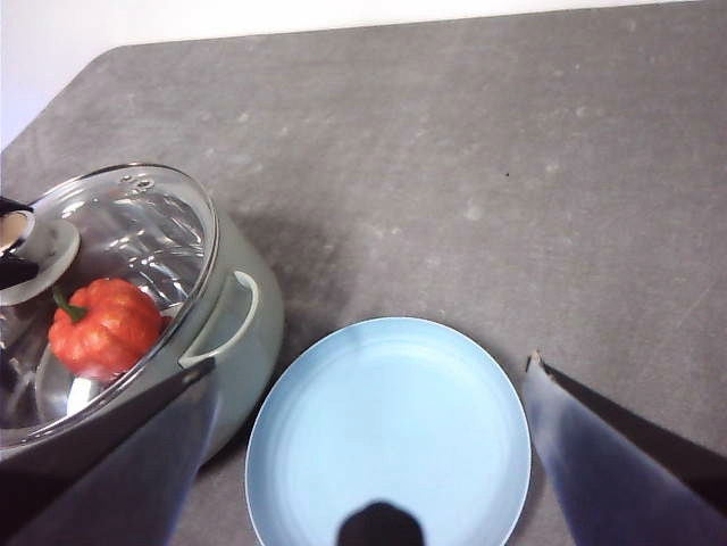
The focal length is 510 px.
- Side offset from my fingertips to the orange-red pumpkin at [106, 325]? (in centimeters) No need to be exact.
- 19 cm to the left to line up with the orange-red pumpkin at [106, 325].
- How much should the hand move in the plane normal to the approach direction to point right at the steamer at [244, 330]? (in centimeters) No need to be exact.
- The alignment correction needed for the steamer at [244, 330] in the gripper's own frame is 8 cm to the left and 8 cm down.
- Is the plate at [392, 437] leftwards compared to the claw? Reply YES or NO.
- NO
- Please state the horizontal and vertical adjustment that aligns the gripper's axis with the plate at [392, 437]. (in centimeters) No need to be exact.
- To line the gripper up with the plate at [392, 437] in its own frame, it should move 2 cm to the right and 18 cm down.
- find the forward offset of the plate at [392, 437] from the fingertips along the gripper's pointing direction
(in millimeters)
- 191 mm forward.
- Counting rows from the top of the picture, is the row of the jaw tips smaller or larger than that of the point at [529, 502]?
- The row number is smaller for the jaw tips.
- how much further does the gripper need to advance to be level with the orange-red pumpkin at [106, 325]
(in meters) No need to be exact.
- Estimated 0.22 m.
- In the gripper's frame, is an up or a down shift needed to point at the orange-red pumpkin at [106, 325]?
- For pointing at the orange-red pumpkin at [106, 325], the required vertical shift in the tool frame is down.
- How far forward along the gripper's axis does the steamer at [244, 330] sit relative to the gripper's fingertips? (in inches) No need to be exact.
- It's 7 in.
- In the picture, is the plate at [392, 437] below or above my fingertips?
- In the picture, the plate at [392, 437] is below the fingertips.
